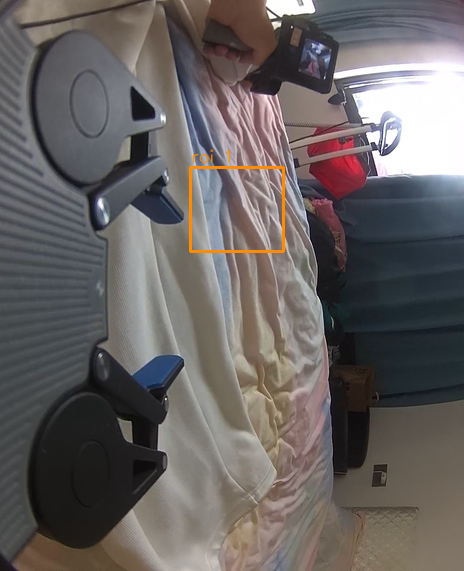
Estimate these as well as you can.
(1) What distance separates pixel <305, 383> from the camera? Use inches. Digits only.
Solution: 20.5
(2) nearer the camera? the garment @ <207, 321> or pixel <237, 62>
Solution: garment @ <207, 321>
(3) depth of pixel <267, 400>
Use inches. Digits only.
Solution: 15.2
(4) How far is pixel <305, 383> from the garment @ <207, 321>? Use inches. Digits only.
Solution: 13.9
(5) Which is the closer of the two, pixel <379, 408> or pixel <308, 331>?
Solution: pixel <308, 331>
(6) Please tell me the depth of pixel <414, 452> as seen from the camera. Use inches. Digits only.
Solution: 44.9
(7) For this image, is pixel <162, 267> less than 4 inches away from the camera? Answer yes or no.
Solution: No.
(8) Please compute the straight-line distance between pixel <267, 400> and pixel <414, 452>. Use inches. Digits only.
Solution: 59.2
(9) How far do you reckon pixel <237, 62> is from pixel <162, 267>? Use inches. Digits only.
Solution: 13.5
